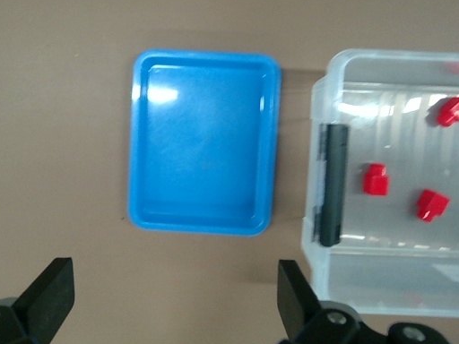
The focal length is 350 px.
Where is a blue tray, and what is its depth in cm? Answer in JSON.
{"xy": [205, 108], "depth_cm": 65.5}
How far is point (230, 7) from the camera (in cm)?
63.7
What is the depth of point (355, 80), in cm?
62.4
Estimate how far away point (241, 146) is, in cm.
66.1
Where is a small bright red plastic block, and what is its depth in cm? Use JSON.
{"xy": [376, 181], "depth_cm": 62.7}
